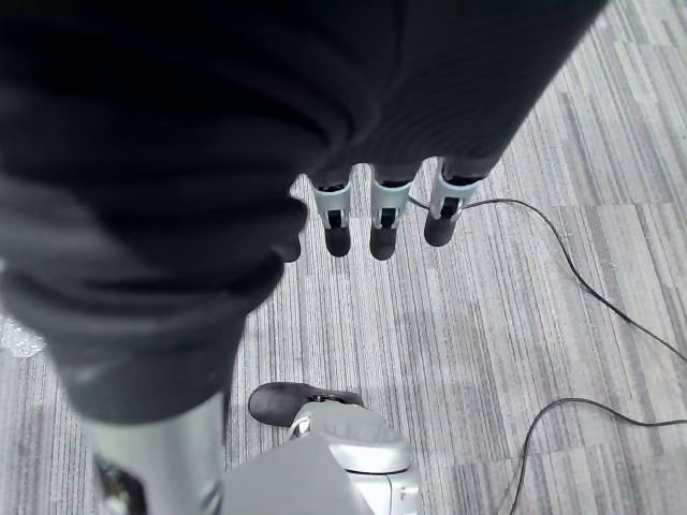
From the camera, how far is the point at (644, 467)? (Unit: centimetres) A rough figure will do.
63
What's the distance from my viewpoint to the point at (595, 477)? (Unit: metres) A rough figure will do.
0.62
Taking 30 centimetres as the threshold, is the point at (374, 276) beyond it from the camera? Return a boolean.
true
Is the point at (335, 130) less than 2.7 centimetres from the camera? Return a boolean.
false
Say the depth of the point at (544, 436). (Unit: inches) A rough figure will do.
25
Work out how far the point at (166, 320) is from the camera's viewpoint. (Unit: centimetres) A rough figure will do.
6
